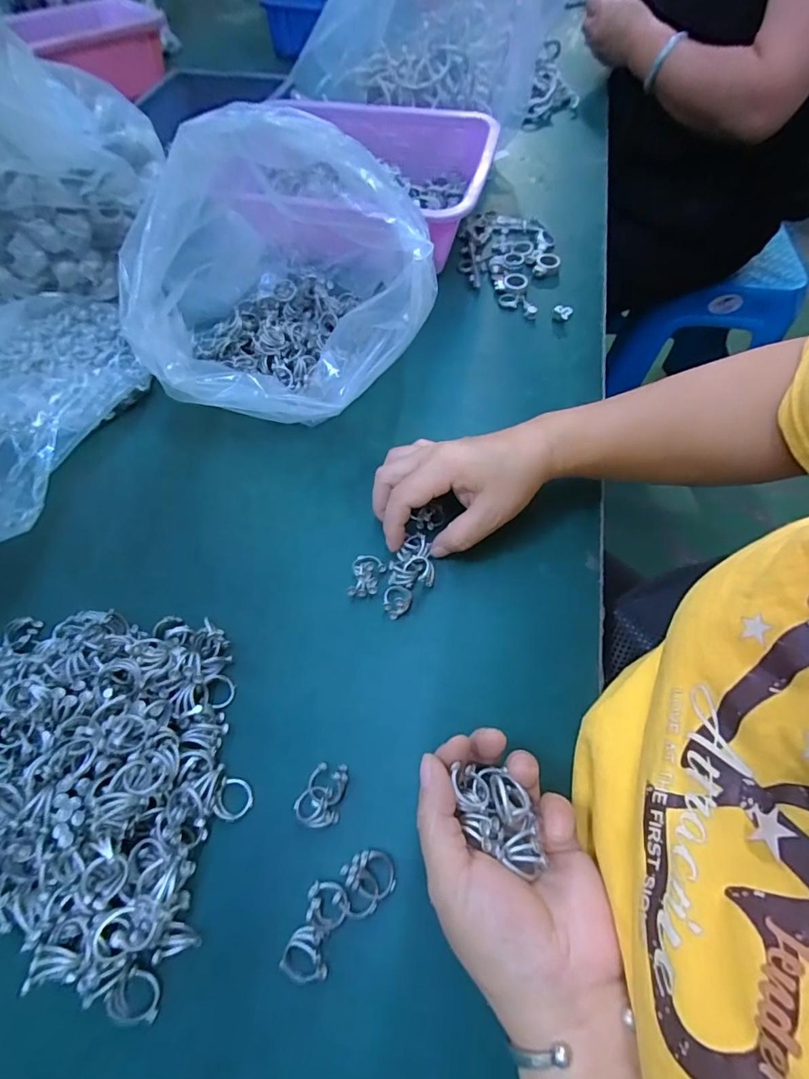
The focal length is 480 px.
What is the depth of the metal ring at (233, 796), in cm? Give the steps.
Endpoints: (232, 778), (232, 823)
True size ~ 2.6 cm
Apparent size = 823 - 778 = 45 px
Distance = focal length * true size / apparent size = 480 * 2.6 / 45 = 27.7 cm
